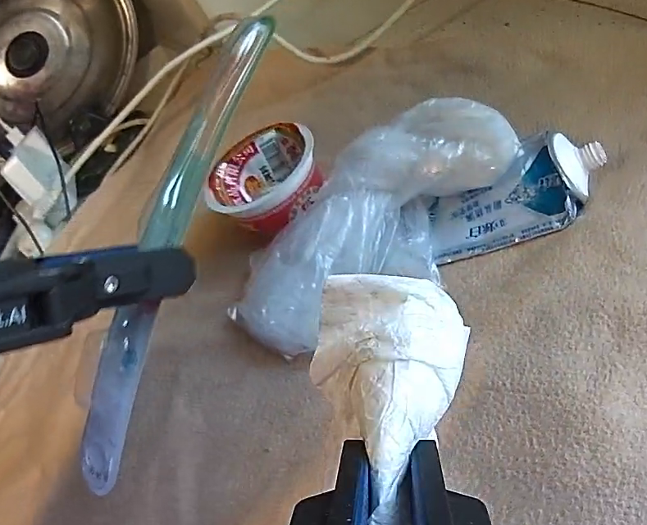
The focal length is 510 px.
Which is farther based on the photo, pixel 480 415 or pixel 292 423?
pixel 292 423

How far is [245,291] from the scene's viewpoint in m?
0.270

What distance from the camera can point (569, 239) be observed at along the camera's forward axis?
0.684 ft

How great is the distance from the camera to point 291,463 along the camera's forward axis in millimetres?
200

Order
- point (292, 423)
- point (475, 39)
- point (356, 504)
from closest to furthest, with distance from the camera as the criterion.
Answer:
point (356, 504)
point (292, 423)
point (475, 39)

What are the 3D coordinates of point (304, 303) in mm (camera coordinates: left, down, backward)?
(9, 19, -239)

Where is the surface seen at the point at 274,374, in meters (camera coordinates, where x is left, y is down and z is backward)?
(0.024, 0.054, -0.240)

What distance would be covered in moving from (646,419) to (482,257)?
0.369 ft

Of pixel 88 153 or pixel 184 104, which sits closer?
pixel 88 153

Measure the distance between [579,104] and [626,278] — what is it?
0.144 metres

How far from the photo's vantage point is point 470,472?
0.160 meters

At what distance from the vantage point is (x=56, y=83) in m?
0.568

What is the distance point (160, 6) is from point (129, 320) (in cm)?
50.4

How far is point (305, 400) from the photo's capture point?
0.721 feet

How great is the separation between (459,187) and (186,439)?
187 millimetres

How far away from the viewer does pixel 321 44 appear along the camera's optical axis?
470 millimetres

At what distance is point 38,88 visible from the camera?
1.824 ft

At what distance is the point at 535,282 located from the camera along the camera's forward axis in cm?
20.2

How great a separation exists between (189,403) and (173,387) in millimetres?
18

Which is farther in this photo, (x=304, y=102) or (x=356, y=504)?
(x=304, y=102)

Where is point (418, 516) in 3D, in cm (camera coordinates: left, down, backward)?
(-1.6, 4.6, -8.2)

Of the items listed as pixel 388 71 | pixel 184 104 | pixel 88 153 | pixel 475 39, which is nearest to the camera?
pixel 475 39

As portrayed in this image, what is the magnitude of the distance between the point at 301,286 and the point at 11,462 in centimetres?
25.7
